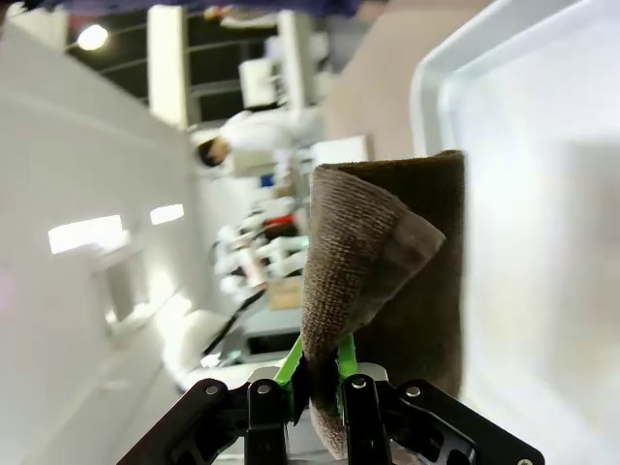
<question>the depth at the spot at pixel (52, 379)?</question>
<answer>It's 1687 millimeters away.</answer>
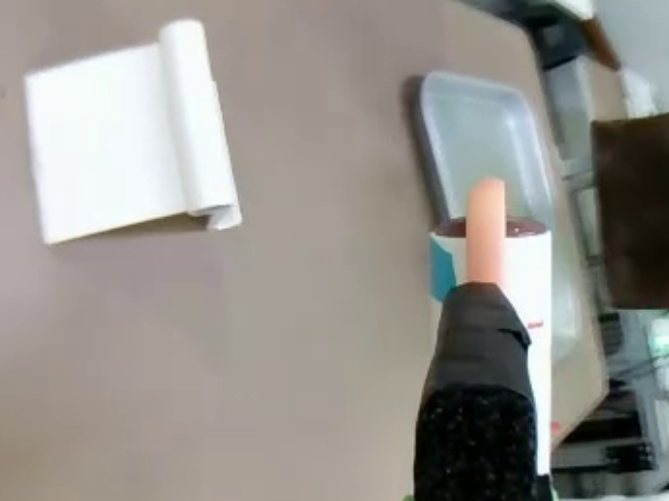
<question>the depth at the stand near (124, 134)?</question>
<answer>It's 389 millimeters away.</answer>
